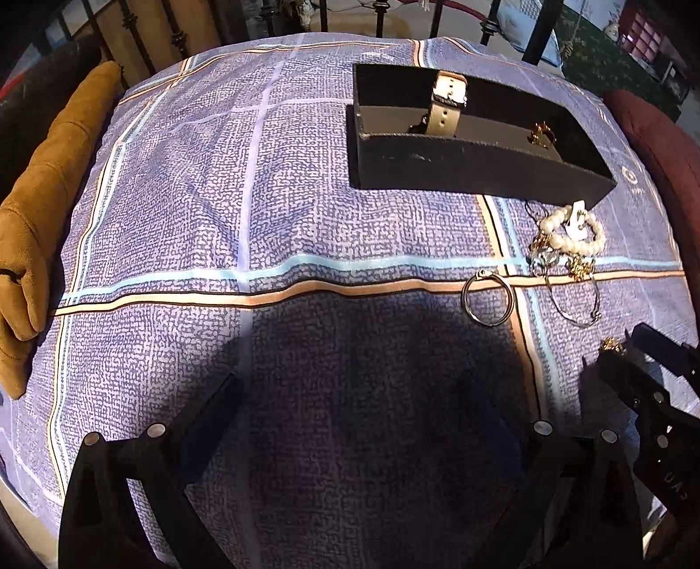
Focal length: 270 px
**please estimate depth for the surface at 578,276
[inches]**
5.2 in

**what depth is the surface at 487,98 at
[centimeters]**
16.4 cm

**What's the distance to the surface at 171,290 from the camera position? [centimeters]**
12.3 cm

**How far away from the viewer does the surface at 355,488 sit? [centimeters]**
9.0 cm

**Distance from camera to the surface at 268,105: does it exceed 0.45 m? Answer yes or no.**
no

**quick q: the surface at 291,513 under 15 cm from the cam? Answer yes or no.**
yes

